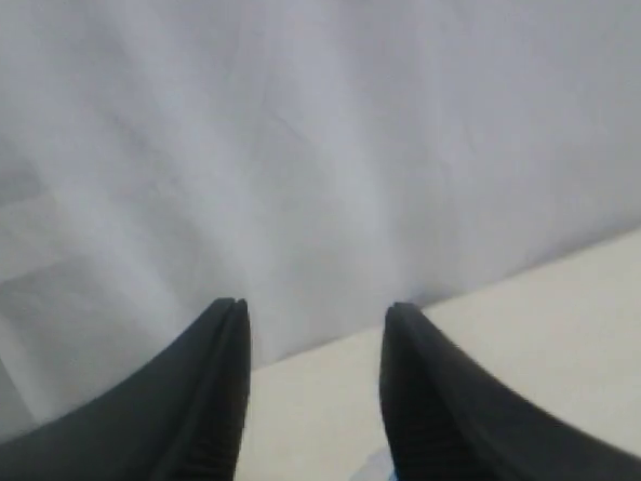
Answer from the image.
Find the depth of the spot at (x=240, y=242). Answer in meters. Format: JSON
Answer: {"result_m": 0.61}
which of the spot at (x=405, y=458) and the spot at (x=543, y=307) does the camera see from farther away
Format: JSON
Answer: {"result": "spot at (x=543, y=307)"}
checking depth order, the spot at (x=559, y=333) or the spot at (x=388, y=26) nearer the camera? Format: JSON
Answer: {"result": "spot at (x=388, y=26)"}
